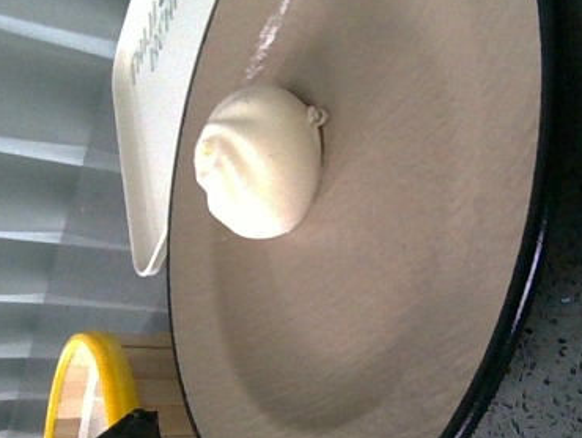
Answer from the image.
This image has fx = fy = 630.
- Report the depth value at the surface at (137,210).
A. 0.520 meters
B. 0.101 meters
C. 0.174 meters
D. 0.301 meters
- A.
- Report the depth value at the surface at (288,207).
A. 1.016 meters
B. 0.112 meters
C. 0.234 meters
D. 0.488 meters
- C.
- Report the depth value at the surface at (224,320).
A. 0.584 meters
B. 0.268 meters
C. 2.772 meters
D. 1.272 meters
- B.
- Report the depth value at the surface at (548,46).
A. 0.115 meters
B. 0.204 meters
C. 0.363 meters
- A.
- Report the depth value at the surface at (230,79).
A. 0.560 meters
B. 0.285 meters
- B.
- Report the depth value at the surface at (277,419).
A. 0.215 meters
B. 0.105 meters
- A.
